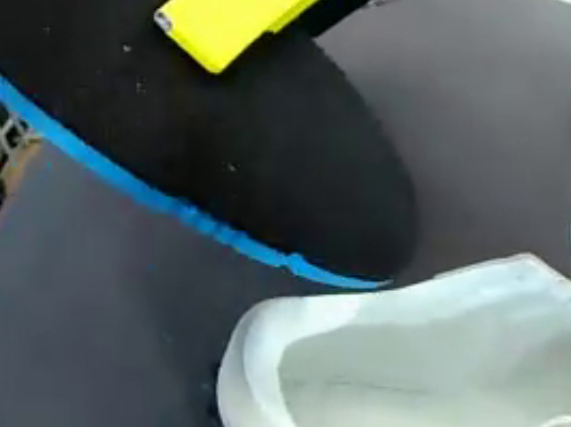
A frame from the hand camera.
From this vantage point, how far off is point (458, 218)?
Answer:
The camera is 31.4cm from point (458, 218).
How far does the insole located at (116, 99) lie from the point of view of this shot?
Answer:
It's roughly 7.9cm from the lens.
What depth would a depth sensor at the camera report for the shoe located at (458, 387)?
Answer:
Looks like 17.7cm.
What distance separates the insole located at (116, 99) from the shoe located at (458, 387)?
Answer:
About 17.6cm apart.
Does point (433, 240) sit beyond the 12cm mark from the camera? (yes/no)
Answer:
Yes.
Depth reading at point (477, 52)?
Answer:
Maybe 48.7cm.
